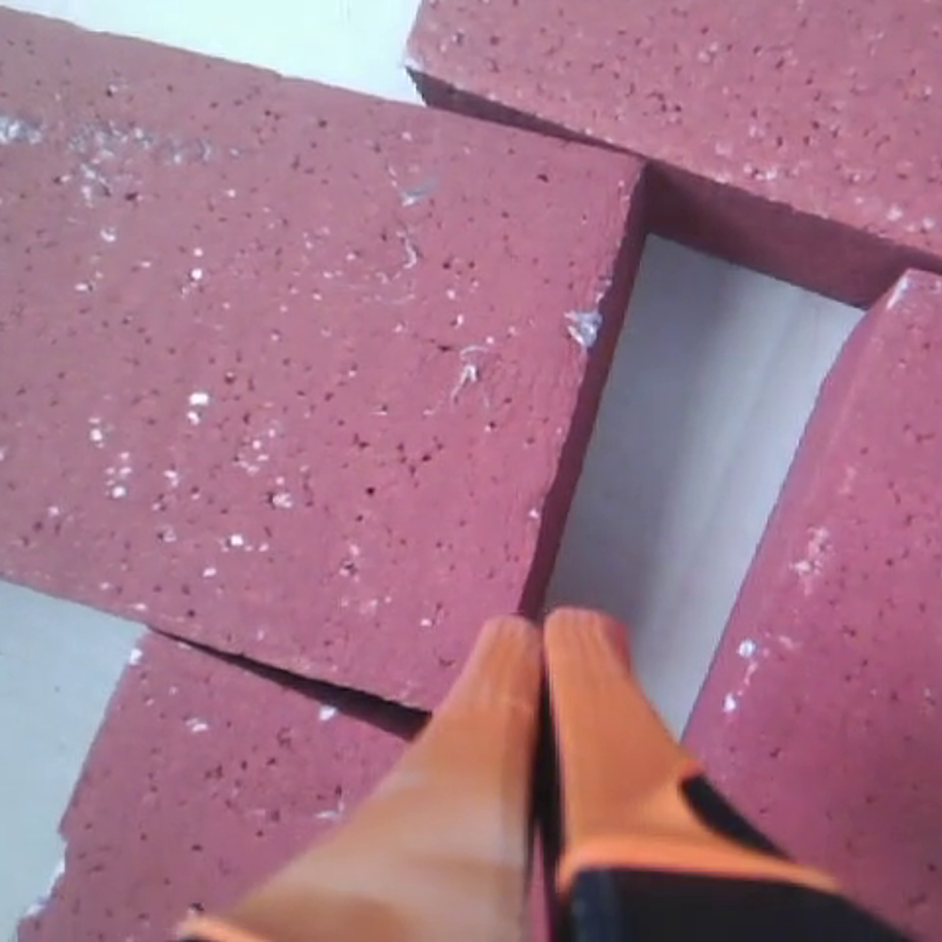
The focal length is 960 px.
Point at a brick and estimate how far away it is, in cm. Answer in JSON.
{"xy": [265, 383], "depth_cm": 19.8}
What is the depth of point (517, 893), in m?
0.064
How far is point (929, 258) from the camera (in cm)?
18.8
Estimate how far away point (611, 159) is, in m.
0.196
